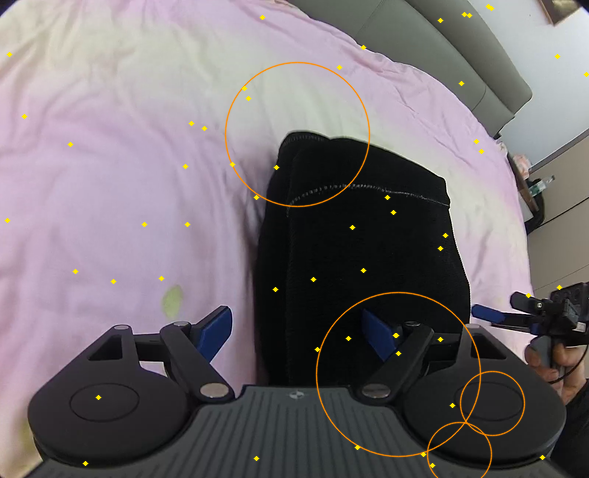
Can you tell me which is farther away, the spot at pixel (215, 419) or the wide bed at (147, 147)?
the wide bed at (147, 147)
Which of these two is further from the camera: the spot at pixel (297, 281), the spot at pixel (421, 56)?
the spot at pixel (421, 56)
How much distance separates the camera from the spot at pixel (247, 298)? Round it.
7 in
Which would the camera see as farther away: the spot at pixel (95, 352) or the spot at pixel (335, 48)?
the spot at pixel (335, 48)
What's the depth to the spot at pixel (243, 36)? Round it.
14 in
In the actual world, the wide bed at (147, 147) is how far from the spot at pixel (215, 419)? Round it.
8 in
